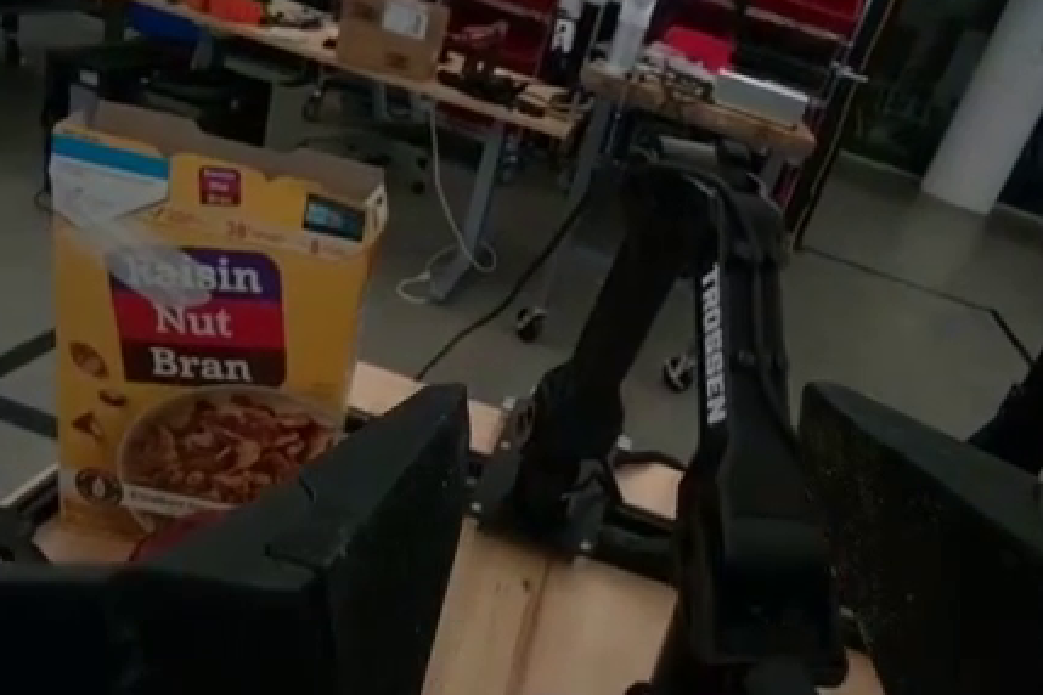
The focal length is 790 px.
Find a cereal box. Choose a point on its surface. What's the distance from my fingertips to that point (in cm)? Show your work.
Where the fingertips would meet: at (649, 423), depth ≈ 11.0 cm
Cereal box: at (217, 232), depth ≈ 49.9 cm
Ahead = object depth - fingertip depth = 49.9 - 11.0 = 38.9 cm
Right of the fingertips ≈ -23.8 cm
Down from the fingertips ≈ -5.4 cm
Distance = √(ahead² + right² + down²) = √(38.9² + (-23.8)² + (-5.4)²) = 45.9 cm
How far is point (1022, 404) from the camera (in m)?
0.63
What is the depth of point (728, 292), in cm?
44.3
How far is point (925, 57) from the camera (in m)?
5.47
